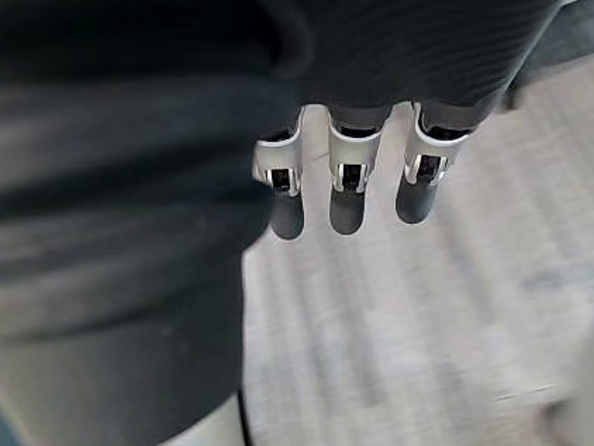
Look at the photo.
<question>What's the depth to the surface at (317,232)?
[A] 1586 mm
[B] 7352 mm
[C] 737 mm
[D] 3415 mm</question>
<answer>C</answer>
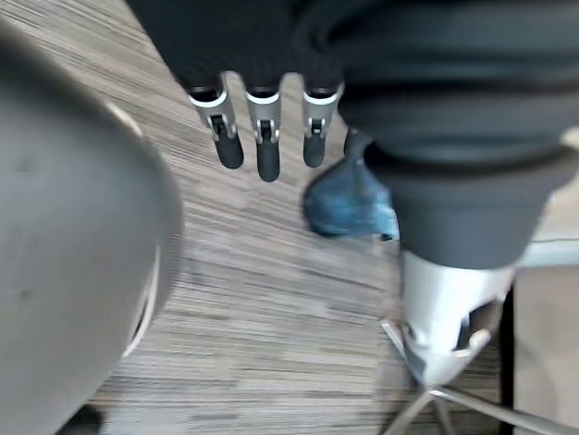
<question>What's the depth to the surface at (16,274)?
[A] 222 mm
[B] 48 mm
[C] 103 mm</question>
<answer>C</answer>
